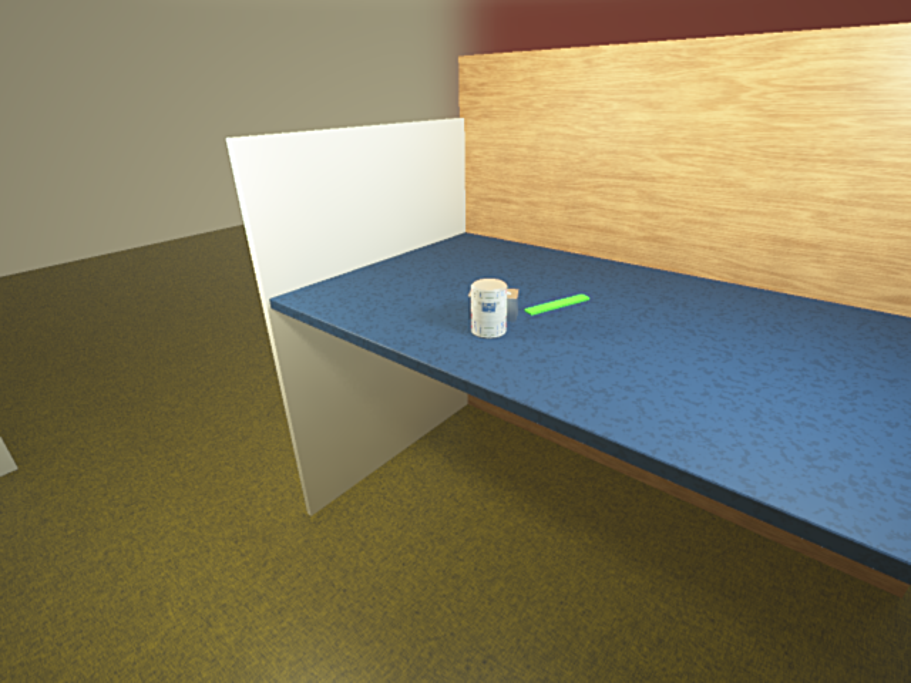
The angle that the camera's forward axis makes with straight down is 63 deg.
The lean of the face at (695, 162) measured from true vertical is 0 deg.
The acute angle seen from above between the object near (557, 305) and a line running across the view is 29 deg.
